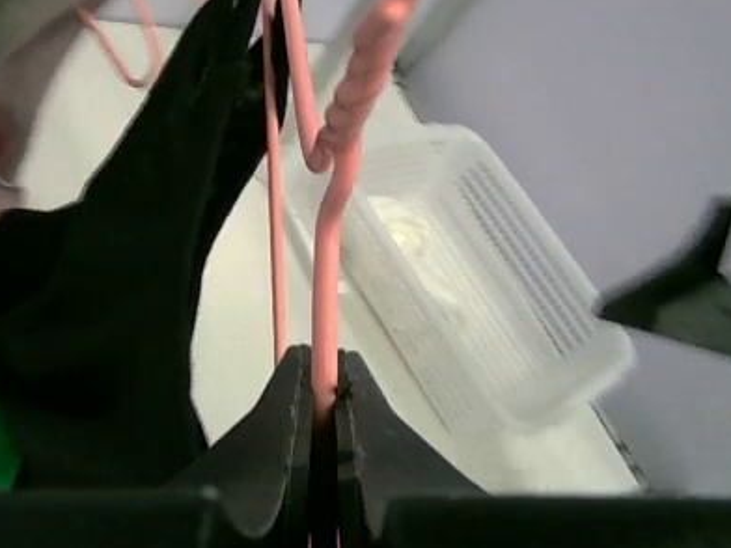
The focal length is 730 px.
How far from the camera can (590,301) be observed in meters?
0.841

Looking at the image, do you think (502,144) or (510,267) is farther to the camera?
(502,144)

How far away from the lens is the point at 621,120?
0.906 metres

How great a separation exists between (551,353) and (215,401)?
0.425 m

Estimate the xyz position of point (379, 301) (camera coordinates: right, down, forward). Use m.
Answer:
(0.014, 0.027, 0.740)

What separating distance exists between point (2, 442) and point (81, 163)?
0.287 m

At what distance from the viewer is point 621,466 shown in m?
0.875

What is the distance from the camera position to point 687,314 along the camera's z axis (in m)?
0.429

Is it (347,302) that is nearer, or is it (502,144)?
(347,302)

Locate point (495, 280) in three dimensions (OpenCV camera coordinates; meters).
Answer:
(0.158, 0.008, 0.896)

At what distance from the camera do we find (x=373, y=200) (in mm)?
872

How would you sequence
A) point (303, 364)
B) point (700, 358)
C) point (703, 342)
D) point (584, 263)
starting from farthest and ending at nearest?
point (584, 263), point (700, 358), point (703, 342), point (303, 364)

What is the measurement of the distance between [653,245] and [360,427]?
878 mm

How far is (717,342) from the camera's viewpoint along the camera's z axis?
0.424 metres

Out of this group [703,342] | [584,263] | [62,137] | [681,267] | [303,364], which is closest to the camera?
[303,364]

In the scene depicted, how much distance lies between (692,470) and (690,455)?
1.9cm

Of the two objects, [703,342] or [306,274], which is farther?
[306,274]

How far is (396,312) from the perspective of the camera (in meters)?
0.726

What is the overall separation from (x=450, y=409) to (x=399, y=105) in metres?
0.489

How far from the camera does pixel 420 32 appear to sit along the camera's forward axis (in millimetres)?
1107

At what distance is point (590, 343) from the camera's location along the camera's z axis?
0.833 m

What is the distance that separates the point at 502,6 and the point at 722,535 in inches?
41.43

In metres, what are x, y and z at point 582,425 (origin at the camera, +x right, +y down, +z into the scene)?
(0.258, 0.181, 0.875)
